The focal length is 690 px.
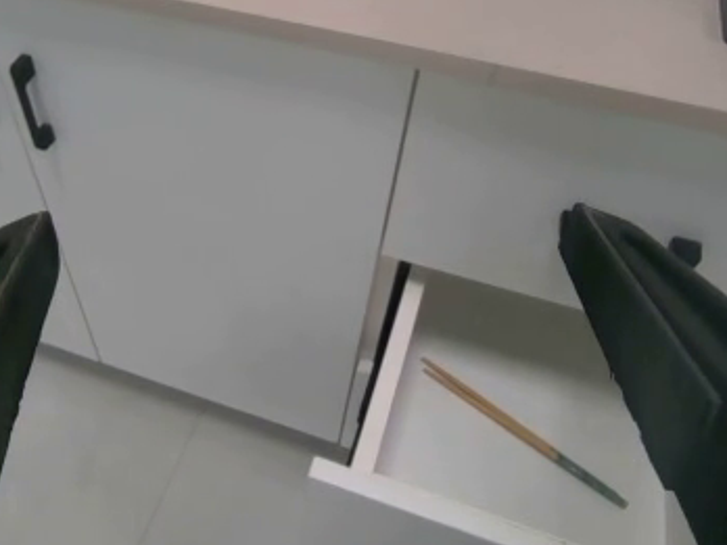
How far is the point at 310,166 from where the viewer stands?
2.016ft

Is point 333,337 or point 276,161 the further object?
point 333,337

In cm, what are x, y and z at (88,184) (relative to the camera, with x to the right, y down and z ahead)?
(-29.6, -9.4, 70.8)

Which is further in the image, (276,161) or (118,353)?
(118,353)

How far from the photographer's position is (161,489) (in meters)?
1.036

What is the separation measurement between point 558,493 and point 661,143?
391mm

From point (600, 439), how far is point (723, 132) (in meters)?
0.404

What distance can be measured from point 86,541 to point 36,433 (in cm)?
19.7

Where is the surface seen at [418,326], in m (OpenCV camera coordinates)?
(0.059, 0.063, 0.843)

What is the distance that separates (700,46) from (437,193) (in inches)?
8.34

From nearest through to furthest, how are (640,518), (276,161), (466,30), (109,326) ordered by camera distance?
(466,30)
(276,161)
(640,518)
(109,326)

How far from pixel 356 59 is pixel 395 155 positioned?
9.4 cm

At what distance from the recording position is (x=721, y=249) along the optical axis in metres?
0.584

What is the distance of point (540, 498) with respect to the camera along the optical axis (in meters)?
0.741

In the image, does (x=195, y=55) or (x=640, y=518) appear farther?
(x=640, y=518)

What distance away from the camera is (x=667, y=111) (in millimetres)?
487

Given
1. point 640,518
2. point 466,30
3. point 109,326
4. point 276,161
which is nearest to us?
point 466,30

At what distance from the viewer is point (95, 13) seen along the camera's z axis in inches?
21.22

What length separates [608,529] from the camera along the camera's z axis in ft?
2.408

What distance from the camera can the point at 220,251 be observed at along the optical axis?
0.737 metres

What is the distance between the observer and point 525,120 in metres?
0.528

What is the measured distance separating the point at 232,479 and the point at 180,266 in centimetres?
43.3

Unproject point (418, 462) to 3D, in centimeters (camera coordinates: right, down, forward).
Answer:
(5.2, 19.6, 74.1)
